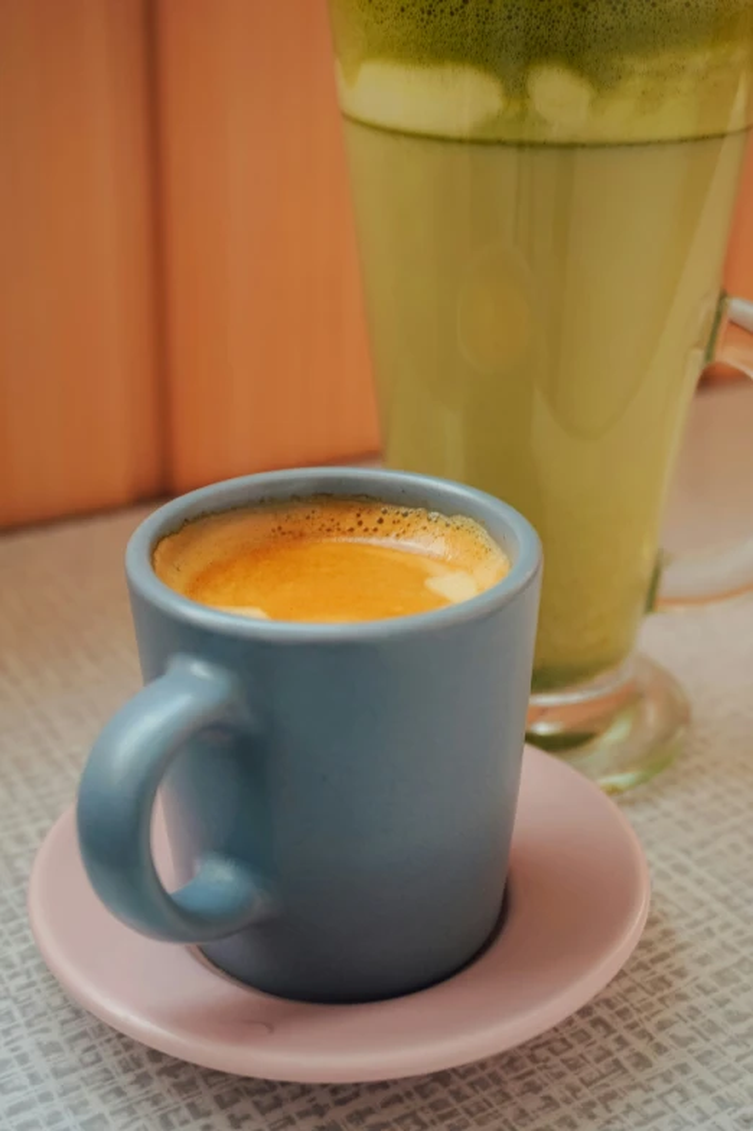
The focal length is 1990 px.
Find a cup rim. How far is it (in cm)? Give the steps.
Position in the image: (331, 486)
Edge pixels: (126, 556), (538, 541)
Size in the image = √((538 − 126)² + (556 − 541)²) = 412 px
Physical size ≈ 7.5 cm
Distance = focal length × physical size ÷ size in the image = 1990 × 7.5 ÷ 412 = 36.2 cm
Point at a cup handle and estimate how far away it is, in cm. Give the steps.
Position in the image: (134, 798)
Edge pixels: (166, 939), (169, 665)
Size in the image = √((169 − 166)² + (939 − 665)²) = 274 px
Physical size ≈ 4.4 cm
Distance = focal length × physical size ÷ size in the image = 1990 × 4.4 ÷ 274 = 32.0 cm
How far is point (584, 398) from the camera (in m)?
0.41
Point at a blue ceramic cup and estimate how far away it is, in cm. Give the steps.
Position in the image: (320, 768)
Edge pixels: (225, 967), (446, 482)
Size in the image = √((446 − 225)² + (967 − 482)²) = 533 px
Physical size ≈ 8.9 cm
Distance = focal length × physical size ÷ size in the image = 1990 × 8.9 ÷ 533 = 33.2 cm
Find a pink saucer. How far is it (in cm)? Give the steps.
Position in the image: (397, 1035)
Edge pixels: (77, 1000), (644, 918)
Size in the image = √((644 − 77)² + (1000 − 918)²) = 573 px
Physical size ≈ 10.0 cm
Distance = focal length × physical size ÷ size in the image = 1990 × 10.0 ÷ 573 = 34.7 cm
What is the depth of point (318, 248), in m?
0.59
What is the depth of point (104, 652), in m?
0.50
